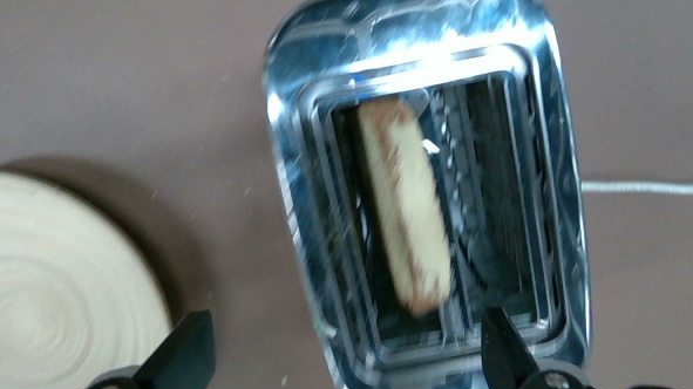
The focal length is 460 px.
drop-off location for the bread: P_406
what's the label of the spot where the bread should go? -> the bread should go to P_406.
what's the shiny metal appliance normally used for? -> it's normally used for toasting bread.
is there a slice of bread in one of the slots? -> yes, there's a slice of bread sitting in the left slot.
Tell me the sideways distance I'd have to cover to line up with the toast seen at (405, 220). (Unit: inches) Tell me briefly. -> From here, 0.9 in right.
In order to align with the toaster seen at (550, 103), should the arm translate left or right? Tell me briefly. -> Right, judging by the image.
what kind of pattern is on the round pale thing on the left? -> it has faint circular rings on its surface.
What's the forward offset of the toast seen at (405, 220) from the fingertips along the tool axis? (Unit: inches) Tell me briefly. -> 1.5 in.
